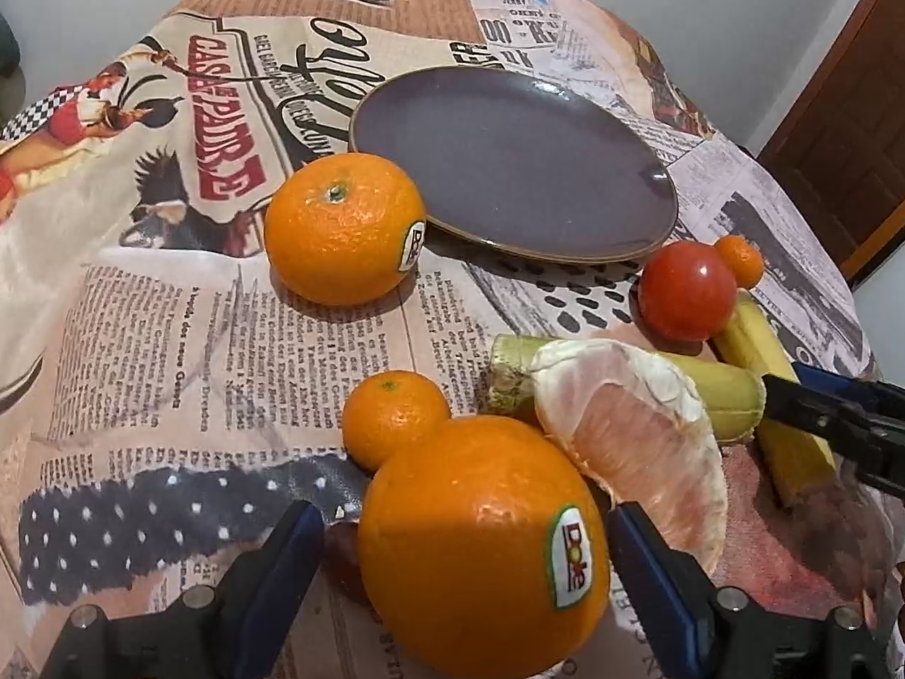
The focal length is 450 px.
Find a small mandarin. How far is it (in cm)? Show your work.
Pixel: (393, 416)
Endpoints: (343, 444), (432, 381)
Size in the image = sqrt((432 - 343)^2 + (444 - 381)^2) = 109 px
Real size ≈ 3.2 cm
Depth = focal length * real size / size in the image = 450 * 3.2 / 109 = 13.2 cm
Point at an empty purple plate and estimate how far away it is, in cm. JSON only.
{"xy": [538, 105], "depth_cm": 26.4}
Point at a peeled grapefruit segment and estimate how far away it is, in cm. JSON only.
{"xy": [638, 444], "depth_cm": 11.0}
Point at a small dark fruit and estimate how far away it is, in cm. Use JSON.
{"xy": [342, 561], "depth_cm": 11.9}
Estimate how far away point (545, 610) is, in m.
0.080
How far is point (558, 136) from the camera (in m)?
0.258
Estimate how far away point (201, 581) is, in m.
0.101
